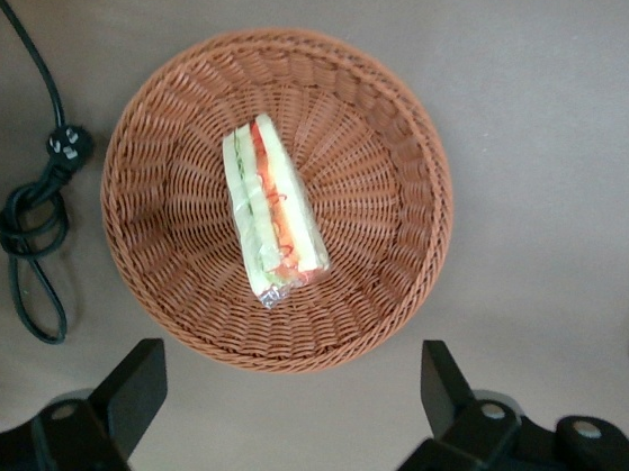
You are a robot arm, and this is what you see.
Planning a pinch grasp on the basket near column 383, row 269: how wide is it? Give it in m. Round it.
It measures about 0.29 m.
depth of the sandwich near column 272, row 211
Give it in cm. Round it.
Around 31 cm.
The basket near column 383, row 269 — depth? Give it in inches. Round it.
It's roughly 16 in from the lens.
